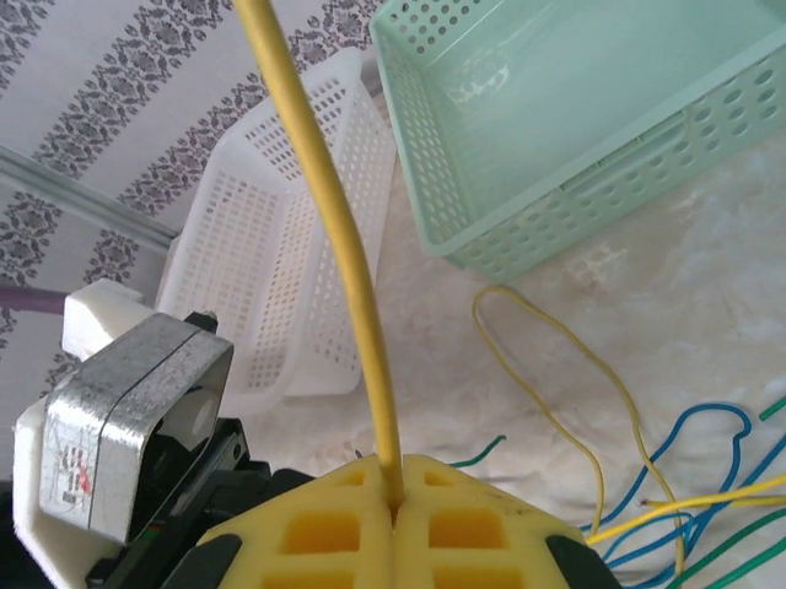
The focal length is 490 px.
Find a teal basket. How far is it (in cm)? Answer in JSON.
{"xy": [547, 117], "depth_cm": 39.7}
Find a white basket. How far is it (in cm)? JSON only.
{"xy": [254, 264], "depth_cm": 59.8}
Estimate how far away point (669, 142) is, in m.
0.267
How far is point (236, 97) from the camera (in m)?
0.658
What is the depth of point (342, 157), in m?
0.410
